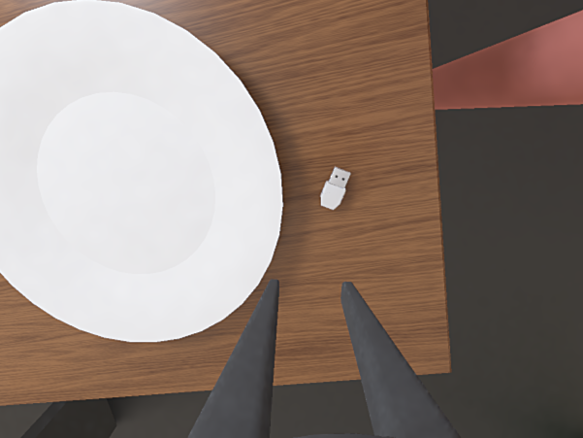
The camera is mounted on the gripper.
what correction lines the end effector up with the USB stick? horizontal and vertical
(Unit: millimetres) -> right 23 millimeters, then up 15 millimeters
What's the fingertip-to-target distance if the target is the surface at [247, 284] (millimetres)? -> 119 millimeters
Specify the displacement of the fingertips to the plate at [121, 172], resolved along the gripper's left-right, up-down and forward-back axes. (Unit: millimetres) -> left 139 millimeters, then up 23 millimeters, then forward 123 millimeters
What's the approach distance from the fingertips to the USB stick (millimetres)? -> 106 millimeters
